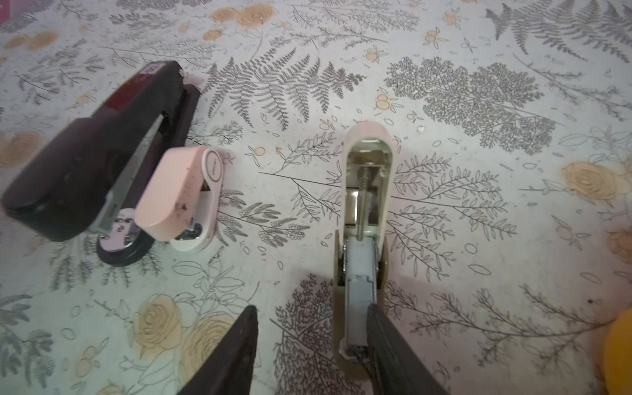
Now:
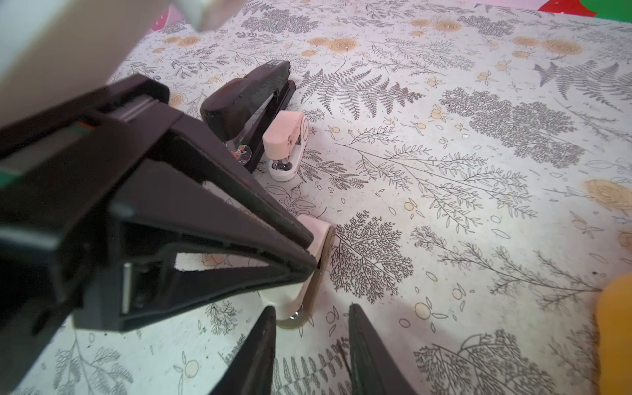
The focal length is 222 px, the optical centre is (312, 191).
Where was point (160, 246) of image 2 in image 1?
moved
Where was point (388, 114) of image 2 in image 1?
[324, 113]
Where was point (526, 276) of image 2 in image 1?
[516, 328]
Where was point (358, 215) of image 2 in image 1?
[303, 284]
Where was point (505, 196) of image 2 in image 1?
[478, 210]
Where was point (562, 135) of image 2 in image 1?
[528, 105]
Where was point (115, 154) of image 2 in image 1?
moved
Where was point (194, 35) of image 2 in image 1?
[48, 28]
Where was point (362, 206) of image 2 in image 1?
[306, 268]
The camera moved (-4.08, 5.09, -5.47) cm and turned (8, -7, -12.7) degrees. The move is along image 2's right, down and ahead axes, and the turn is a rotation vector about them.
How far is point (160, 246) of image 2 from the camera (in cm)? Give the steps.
Match in image 1: it moved, so can't triangulate
Depth ≈ 6.5 cm
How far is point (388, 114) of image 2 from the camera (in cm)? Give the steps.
Match in image 1: (324, 113)
Lens distortion: small
Without the rotation = (324, 113) rotated by (-8, 7, 12.7) degrees = (364, 152)
Parallax in y = 152 - 114 = 38 px
Pixels from centre = 152 - 191 = -39 px
Depth = (focal length · move down - pixels from centre · move ahead) / parallax = (222 · 5.09 - (-39) · (-5.47)) / 38 = (1129.98 - 213.33) / 38 = 916.65 / 38 = 24.1 cm
